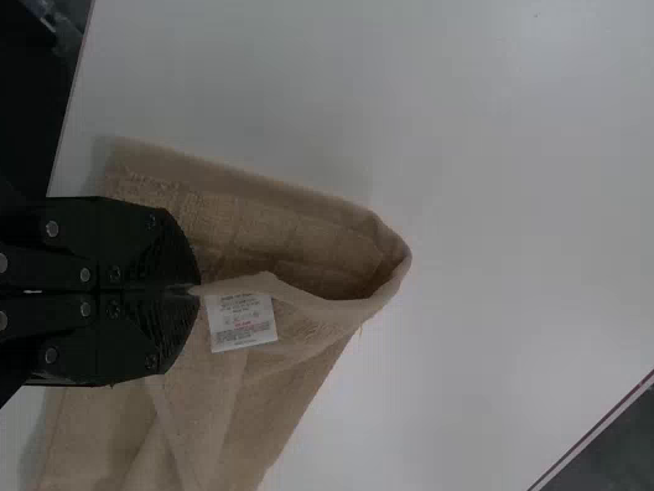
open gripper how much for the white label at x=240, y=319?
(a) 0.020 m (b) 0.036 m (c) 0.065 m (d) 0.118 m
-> b
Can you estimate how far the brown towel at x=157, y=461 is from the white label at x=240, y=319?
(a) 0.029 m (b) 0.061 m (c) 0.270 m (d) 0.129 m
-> d
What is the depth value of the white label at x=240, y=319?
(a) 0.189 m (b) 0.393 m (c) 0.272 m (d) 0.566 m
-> c
